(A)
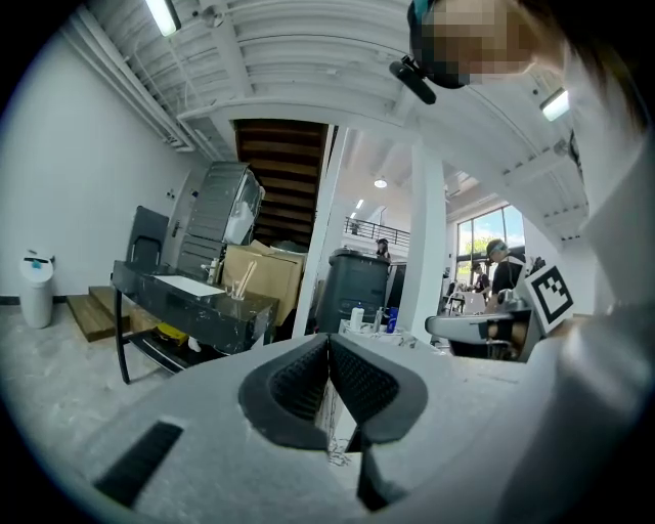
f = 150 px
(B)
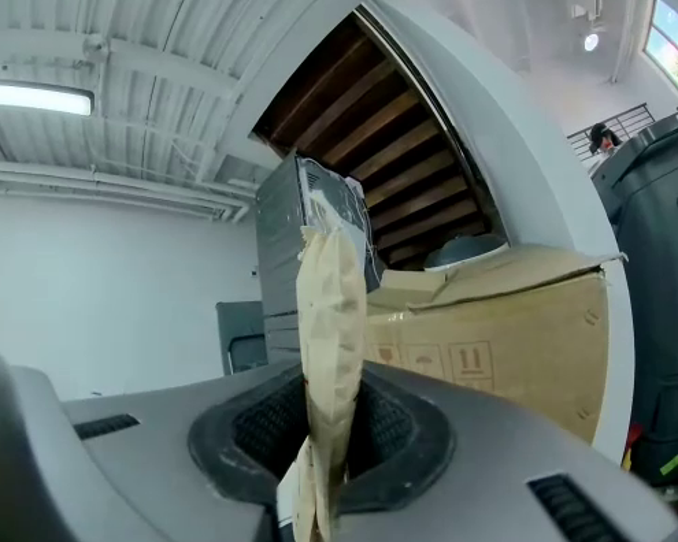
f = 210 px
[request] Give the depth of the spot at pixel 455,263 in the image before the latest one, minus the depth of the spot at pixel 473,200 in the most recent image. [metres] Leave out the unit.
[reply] 3.6
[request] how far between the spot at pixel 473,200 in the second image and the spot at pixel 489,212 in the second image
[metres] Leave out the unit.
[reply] 0.2
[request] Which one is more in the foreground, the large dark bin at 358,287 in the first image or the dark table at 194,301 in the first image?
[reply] dark table
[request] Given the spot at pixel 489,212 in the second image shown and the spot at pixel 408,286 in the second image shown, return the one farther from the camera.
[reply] spot at pixel 489,212 in the second image shown
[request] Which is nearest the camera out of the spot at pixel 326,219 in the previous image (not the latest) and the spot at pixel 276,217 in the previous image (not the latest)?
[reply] spot at pixel 326,219 in the previous image (not the latest)
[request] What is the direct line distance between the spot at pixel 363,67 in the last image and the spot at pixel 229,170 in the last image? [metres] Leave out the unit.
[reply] 1.7
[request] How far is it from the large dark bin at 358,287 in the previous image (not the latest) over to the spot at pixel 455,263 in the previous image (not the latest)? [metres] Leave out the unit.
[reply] 6.4
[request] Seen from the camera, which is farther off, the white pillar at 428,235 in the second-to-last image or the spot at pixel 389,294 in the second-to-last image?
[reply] spot at pixel 389,294 in the second-to-last image
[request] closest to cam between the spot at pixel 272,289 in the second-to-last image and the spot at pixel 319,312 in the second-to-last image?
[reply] spot at pixel 272,289 in the second-to-last image
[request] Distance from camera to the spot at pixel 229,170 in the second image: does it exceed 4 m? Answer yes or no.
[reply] no
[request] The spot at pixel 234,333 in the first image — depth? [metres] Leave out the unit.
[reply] 0.5
